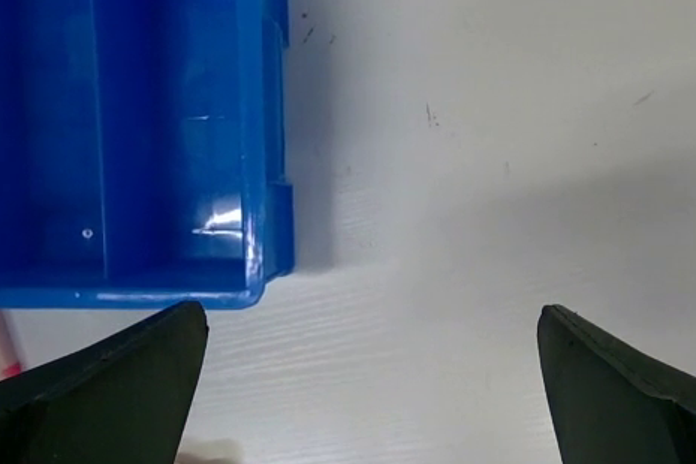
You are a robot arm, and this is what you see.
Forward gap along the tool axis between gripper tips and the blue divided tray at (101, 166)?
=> 13.9cm
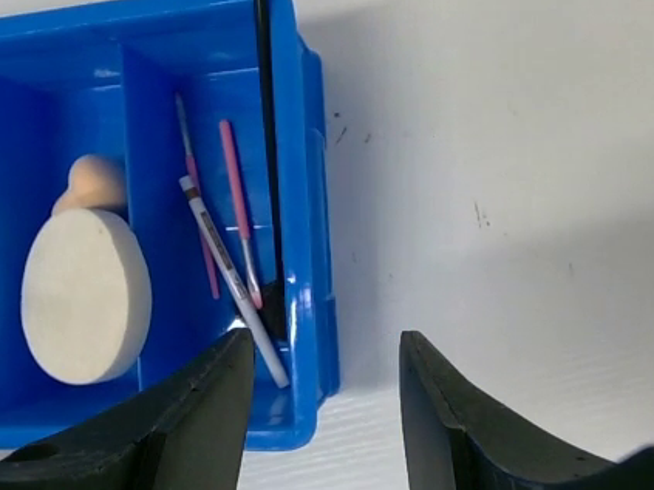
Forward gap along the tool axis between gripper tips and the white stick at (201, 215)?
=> 15.2cm
